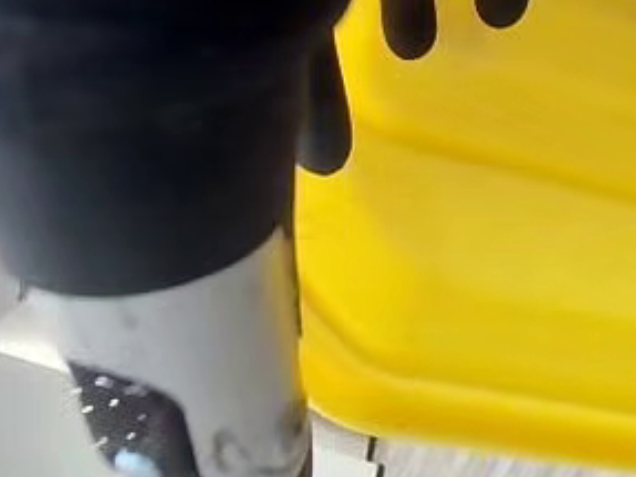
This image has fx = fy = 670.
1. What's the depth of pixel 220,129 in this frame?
Approx. 5.2 cm.
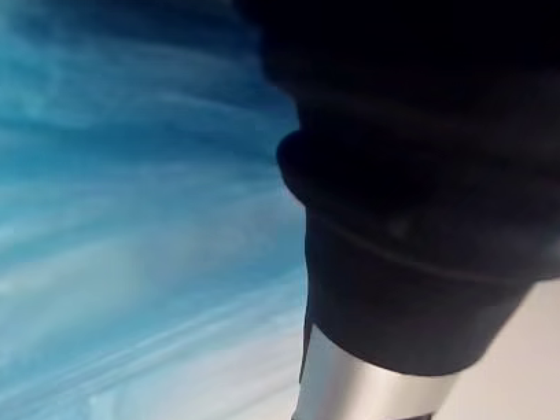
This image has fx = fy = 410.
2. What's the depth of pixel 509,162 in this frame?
Approx. 6.6 cm.
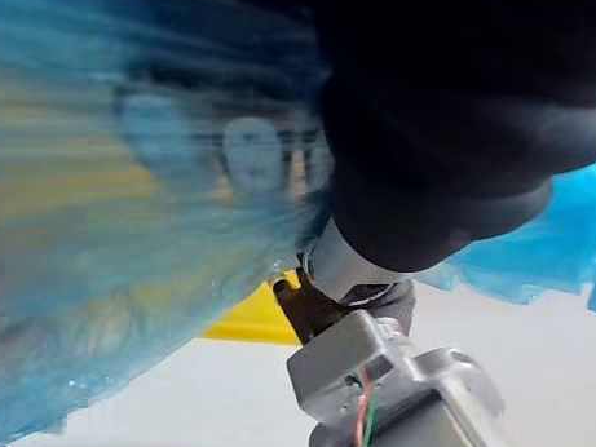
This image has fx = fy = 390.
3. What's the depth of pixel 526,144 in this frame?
Approx. 5.4 cm.
